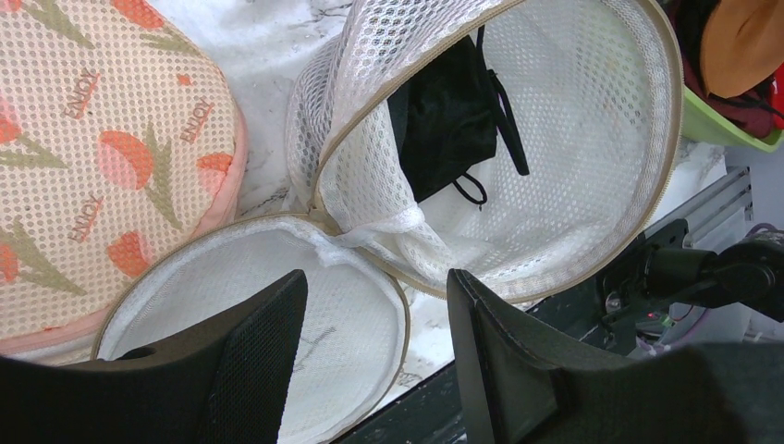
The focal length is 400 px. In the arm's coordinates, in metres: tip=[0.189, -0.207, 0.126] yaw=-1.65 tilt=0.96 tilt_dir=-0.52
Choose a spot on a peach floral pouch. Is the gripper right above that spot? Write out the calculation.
Peach floral pouch: at (102, 139)
Spot straight below the gripper: (318, 261)
Error right in the image ≈ -0.089 m
Error up in the image ≈ 0.057 m
Image right, in the arm's axes = (cos(yaw), sin(yaw)) = (cos(-1.65), sin(-1.65)) = (-0.079, -0.997)
Image up, in the arm's axes = (-sin(yaw), cos(yaw)) = (0.997, -0.079)
Move = error right · image right + error up · image up = -0.089 · (-0.079, -0.997) + 0.057 · (0.997, -0.079) = (0.064, 0.084) m
New position = tip + move = (0.189, -0.207) + (0.064, 0.084) = (0.253, -0.123) m
Length of the move = √(0.064² + 0.084²) = 0.106 m
Lined up (within 0.02 m)? 0.106 ≥ 0.02, so no
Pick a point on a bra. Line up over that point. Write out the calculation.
Bra: at (444, 121)
Spot straight below the gripper: (318, 261)
Error right in the image ≈ 0.102 m
Error up in the image ≈ 0.085 m
Image right, in the arm's axes = (cos(yaw), sin(yaw)) = (cos(-1.65), sin(-1.65)) = (-0.079, -0.997)
Image up, in the arm's axes = (-sin(yaw), cos(yaw)) = (0.997, -0.079)
Move = error right · image right + error up · image up = 0.102 · (-0.079, -0.997) + 0.085 · (0.997, -0.079) = (0.077, -0.108) m
New position = tip + move = (0.189, -0.207) + (0.077, -0.108) = (0.266, -0.315) m
Length of the move = √(0.077² + (-0.108)²) = 0.133 m
Lined up already (within 0.02 m)? 0.133 ≥ 0.02, so no
